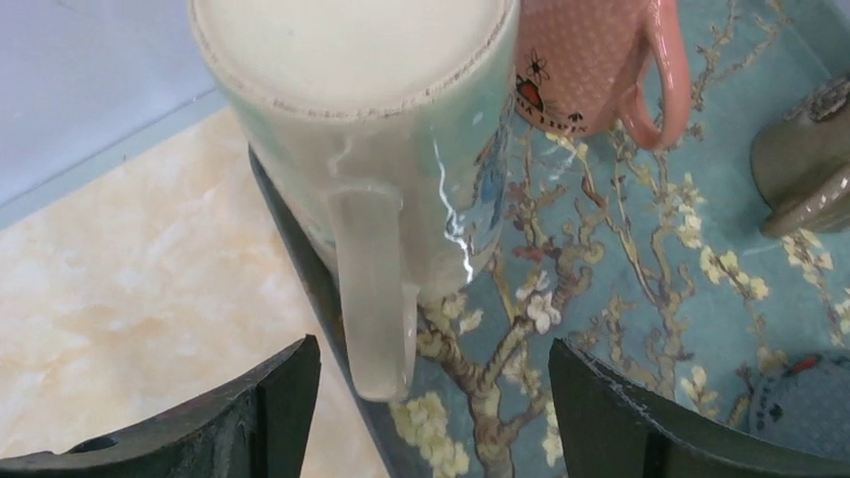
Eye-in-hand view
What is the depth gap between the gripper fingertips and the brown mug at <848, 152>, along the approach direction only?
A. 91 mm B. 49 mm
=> A. 91 mm
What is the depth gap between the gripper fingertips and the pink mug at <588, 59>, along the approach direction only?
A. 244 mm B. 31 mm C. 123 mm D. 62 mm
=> C. 123 mm
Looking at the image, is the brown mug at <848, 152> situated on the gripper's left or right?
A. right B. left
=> A. right
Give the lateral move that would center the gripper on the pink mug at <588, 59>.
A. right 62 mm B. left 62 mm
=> A. right 62 mm
